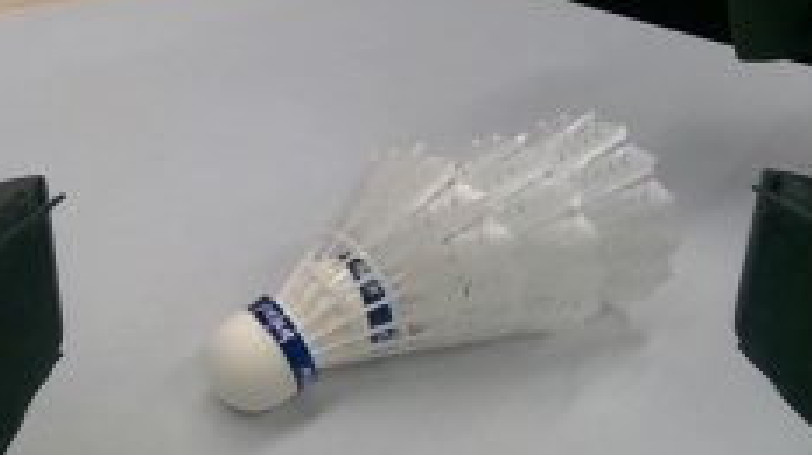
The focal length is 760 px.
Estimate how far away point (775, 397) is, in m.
0.214
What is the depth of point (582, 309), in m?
0.210
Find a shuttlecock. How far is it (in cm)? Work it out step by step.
Location: (495, 243)
Opposite edges: (404, 152), (455, 341)
Size in the image = √((455 − 404)² + (341 − 152)²) = 196 px
Physical size ≈ 5.4 cm
Distance from the camera = focal length × physical size / size in the image = 760 × 5.4 / 196 = 20.9 cm
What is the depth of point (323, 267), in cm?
20.3
